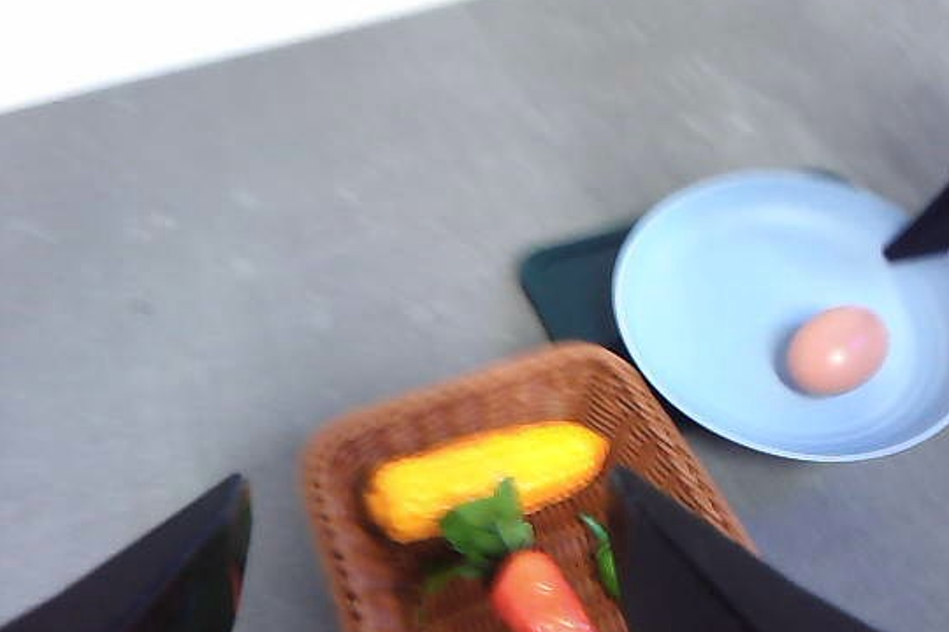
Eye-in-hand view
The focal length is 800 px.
what depth is the corn cob at
Answer in m. Number only.
0.439
Do you know how wide the egg is in m? Number only.
0.065
Say the depth of the carrot at pixel 533,597. Answer in m. Number only.
0.393
Find the depth of the egg. Answer in m. Number only.
0.495
